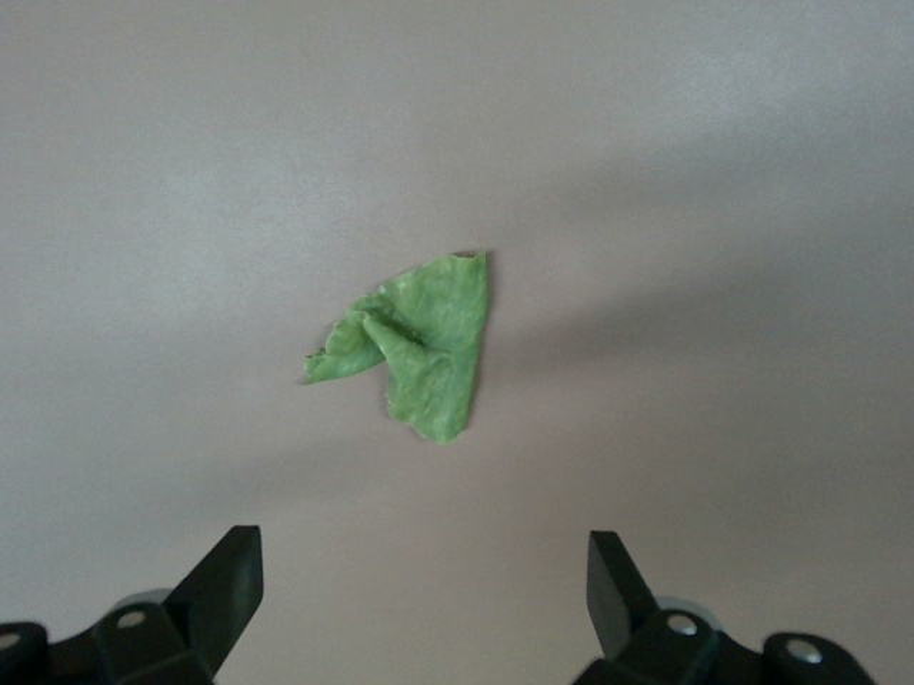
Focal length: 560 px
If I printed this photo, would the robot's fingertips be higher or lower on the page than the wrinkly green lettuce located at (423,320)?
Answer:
lower
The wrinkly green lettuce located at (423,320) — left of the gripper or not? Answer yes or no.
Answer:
yes
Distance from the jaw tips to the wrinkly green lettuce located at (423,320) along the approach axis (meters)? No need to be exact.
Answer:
about 0.17 meters
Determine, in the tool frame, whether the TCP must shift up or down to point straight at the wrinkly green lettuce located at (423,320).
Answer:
up
